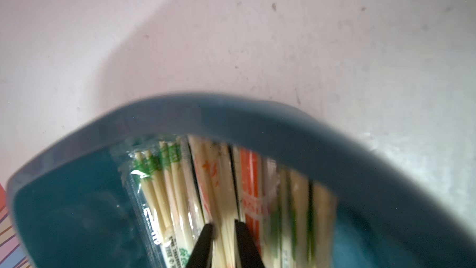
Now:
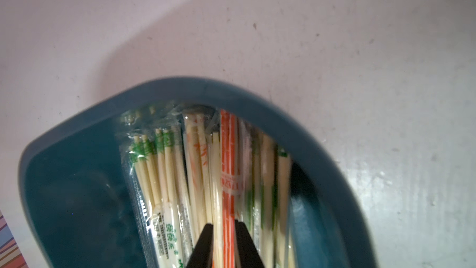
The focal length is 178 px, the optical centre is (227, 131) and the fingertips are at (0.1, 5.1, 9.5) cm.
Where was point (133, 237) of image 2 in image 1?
[146, 260]
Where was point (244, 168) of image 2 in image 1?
[268, 187]
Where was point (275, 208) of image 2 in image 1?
[310, 236]
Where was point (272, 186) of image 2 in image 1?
[306, 211]
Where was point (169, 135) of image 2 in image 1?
[175, 148]
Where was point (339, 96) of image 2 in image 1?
[395, 90]
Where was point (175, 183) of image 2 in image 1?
[186, 203]
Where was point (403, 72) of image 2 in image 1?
out of view
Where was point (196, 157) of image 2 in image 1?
[206, 179]
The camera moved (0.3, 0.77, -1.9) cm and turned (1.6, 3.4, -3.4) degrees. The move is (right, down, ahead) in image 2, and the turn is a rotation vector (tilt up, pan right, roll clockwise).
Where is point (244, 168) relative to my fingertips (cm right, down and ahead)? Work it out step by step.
In image 1: (268, 187)
Lens distortion: small
Corrected for the turn = (268, 187) rotated by (-1.6, -3.4, 3.4) degrees = (254, 194)
Shift in y = 194 - 168 = 26 px
Pixels from centre = 194 - 131 = 63 px
Depth = (focal length * move down - pixels from centre * move ahead) / shift = (178 * 0.77 - 63 * (-1.9)) / 26 = (137.06 - (-119.7)) / 26 = 256.76 / 26 = 9.9 cm
Right of the camera: about 0.9 cm
Down from the camera: about 1.9 cm
From the fingertips = (right, down, depth) - fingertips = (0.9, 1.9, 9.9) - (0.1, 5.1, 9.5) = (0.8, -3.2, 0.4) cm
If I closed now, would that point be between the fingertips? no
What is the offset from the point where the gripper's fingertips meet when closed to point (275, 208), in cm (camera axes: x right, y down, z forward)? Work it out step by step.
In image 1: (310, 236)
Lens distortion: small
Corrected for the turn = (310, 236) rotated by (-1.6, -3.4, 3.4) degrees = (292, 245)
Shift in y = 245 - 208 = 37 px
Pixels from centre = 245 - 131 = 114 px
Depth = (focal length * move down - pixels from centre * move ahead) / shift = (178 * 0.77 - 114 * (-1.9)) / 37 = (137.06 - (-216.6)) / 37 = 353.66 / 37 = 9.6 cm
Right of the camera: about 2.6 cm
Down from the camera: about 3.9 cm
From the fingertips = (right, down, depth) - fingertips = (2.6, 3.9, 9.6) - (0.1, 5.1, 9.5) = (2.5, -1.2, 0.1) cm
If I closed now, would that point be between the fingertips? maybe
